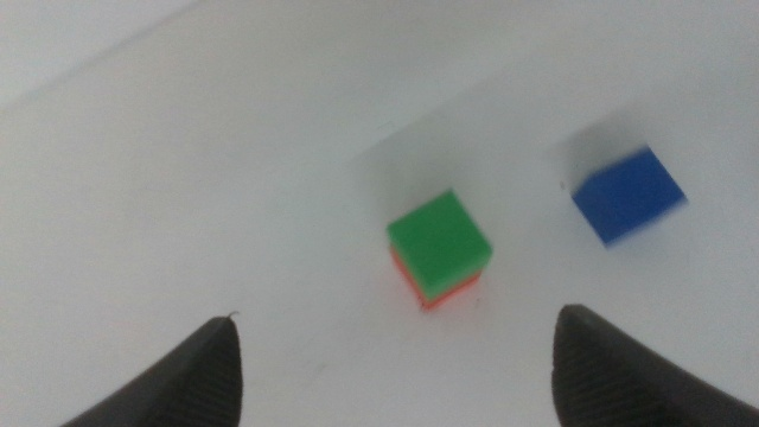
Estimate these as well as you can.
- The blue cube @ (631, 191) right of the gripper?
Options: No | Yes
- Yes
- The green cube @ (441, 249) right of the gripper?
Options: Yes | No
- Yes
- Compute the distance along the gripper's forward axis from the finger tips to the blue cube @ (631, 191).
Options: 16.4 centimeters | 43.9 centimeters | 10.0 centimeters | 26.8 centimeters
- 26.8 centimeters
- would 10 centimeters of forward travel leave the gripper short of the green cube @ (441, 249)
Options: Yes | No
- Yes
